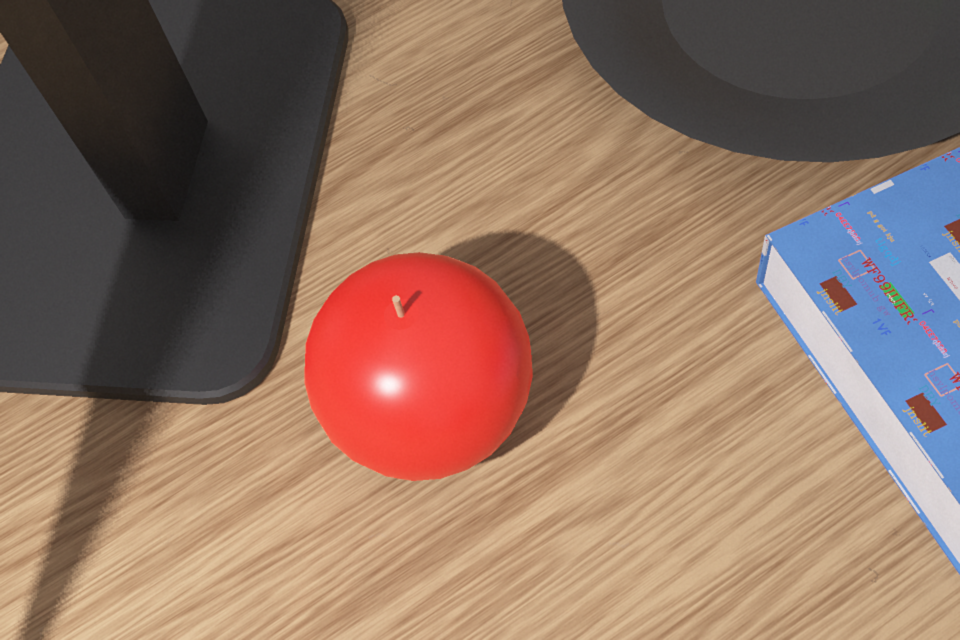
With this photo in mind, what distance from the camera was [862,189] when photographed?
47.4 centimetres

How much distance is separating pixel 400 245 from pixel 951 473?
235 millimetres

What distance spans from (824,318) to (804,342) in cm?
2.9

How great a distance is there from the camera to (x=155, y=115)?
46.4cm

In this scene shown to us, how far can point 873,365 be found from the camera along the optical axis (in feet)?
1.300

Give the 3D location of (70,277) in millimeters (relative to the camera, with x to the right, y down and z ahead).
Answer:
(-175, -18, 484)

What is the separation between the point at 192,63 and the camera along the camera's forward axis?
0.537 meters

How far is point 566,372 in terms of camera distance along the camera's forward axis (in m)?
0.447

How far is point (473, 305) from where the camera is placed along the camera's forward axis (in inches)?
15.16

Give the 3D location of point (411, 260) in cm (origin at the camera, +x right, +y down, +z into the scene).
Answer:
(-2.4, -2.1, 39.8)

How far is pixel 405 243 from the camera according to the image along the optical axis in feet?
1.593

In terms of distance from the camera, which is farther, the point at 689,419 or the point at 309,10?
the point at 309,10

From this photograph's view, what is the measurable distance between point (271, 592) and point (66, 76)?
20.3cm

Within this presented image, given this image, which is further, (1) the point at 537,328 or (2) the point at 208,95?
(2) the point at 208,95

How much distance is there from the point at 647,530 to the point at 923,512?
0.321ft

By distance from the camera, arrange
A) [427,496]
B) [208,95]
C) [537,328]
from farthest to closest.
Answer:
1. [208,95]
2. [537,328]
3. [427,496]

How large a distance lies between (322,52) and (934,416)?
0.314 m

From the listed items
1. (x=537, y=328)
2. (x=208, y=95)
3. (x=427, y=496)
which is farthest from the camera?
(x=208, y=95)

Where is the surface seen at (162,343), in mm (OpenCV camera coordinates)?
(-130, 10, 462)

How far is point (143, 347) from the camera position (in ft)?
1.517

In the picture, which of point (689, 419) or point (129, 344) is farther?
point (129, 344)

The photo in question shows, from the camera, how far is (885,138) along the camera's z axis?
0.464 meters

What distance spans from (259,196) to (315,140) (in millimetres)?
37
